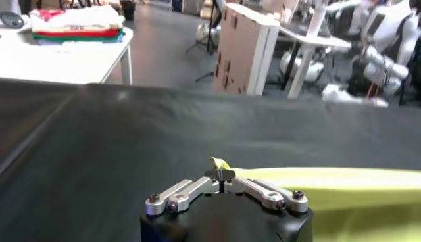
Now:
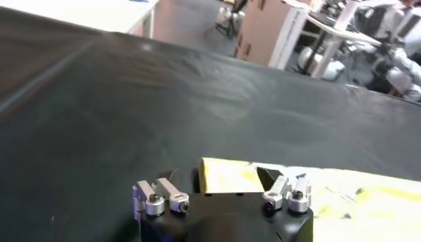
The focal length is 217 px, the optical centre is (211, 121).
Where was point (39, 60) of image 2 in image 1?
[14, 132]
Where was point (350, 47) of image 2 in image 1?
[325, 50]
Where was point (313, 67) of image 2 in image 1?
[295, 71]
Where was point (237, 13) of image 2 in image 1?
[215, 28]
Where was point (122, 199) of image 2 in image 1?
out of view
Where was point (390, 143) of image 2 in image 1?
[368, 158]
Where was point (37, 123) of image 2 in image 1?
[15, 207]
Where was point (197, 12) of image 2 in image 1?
[176, 31]
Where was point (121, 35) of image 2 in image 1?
[96, 86]
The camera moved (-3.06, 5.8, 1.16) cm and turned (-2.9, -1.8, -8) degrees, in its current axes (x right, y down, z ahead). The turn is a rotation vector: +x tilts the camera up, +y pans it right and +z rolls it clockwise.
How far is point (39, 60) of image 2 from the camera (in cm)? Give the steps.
Match in image 1: (14, 132)
Lens distortion: small
With the camera's turn undone = (14, 132) rotated by (2.9, 1.8, 8) degrees = (27, 95)
Parallax in y = 95 - 60 = 35 px
Pixels from centre = 95 - 121 = -26 px
Depth = (focal length · move down - pixels from centre · move ahead) / parallax = (217 · 5.8 - (-26) · 1.16) / 35 = (1258.6 - (-30.16)) / 35 = 1288.76 / 35 = 36.8 cm
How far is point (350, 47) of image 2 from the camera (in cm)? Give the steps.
Match in image 1: (325, 50)
Lens distortion: small
With the camera's turn undone = (325, 50) rotated by (2.9, 1.8, 8) degrees = (346, 54)
Parallax in y = 54 - 47 = 7 px, too small to triangulate
Depth by eye ≈ 206.4 cm
